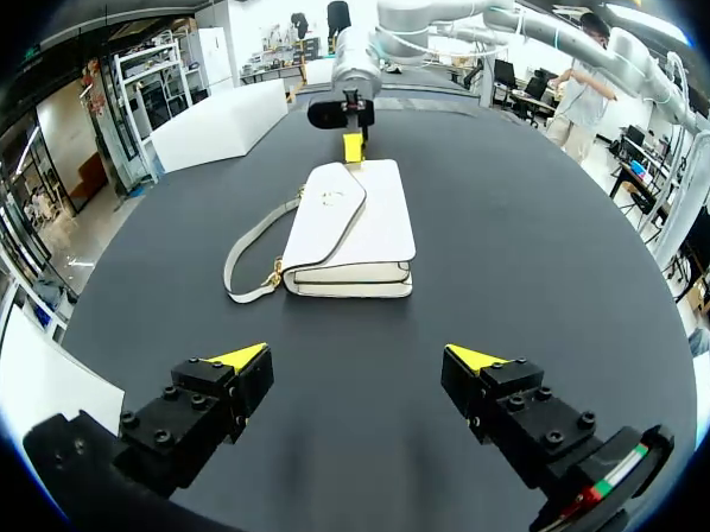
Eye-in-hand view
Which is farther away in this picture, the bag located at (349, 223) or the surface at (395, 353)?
bag located at (349, 223)

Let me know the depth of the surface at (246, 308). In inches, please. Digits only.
10.8

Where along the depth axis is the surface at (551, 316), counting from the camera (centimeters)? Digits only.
23.9

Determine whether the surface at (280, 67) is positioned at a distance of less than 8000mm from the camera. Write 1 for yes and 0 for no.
1

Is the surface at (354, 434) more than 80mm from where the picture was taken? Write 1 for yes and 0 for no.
1

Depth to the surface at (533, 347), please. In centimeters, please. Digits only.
21.9

